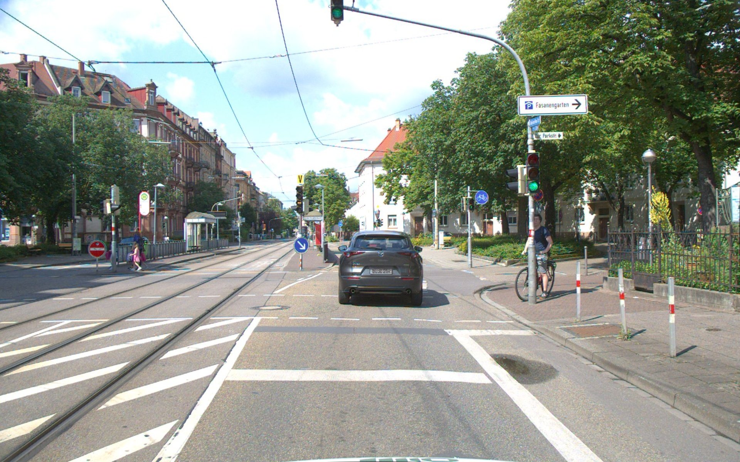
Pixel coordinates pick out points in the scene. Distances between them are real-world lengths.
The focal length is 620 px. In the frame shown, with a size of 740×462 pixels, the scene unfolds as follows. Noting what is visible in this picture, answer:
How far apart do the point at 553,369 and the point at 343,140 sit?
1631 inches

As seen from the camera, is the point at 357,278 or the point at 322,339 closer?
the point at 322,339

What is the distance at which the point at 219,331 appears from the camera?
9381 millimetres

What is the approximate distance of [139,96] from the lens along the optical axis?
252ft

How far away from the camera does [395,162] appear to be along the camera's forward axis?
72.6m

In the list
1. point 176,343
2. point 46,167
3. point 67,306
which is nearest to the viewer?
point 176,343

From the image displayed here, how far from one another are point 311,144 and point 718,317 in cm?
1867

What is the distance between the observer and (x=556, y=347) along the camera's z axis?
8369mm

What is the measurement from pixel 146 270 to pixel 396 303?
16403 mm

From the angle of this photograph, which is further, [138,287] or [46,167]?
[46,167]

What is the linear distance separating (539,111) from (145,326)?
876 cm

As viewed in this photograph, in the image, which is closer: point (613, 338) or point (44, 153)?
point (613, 338)

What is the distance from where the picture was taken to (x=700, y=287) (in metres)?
11.3

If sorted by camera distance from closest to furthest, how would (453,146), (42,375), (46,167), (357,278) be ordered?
(42,375), (357,278), (453,146), (46,167)

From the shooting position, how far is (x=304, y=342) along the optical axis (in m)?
8.59

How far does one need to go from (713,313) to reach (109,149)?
52.2 m

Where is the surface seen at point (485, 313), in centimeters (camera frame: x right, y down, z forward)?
(209, 157, 1189)

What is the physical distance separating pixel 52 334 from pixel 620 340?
827 centimetres

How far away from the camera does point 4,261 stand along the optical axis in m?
34.4

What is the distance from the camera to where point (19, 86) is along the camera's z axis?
39538mm

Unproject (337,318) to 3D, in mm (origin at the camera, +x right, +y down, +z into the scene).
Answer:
(-660, 1514, 10791)

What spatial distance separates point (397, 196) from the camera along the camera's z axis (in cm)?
7561

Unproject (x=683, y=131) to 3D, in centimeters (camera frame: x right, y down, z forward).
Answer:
(1087, -321, 2199)
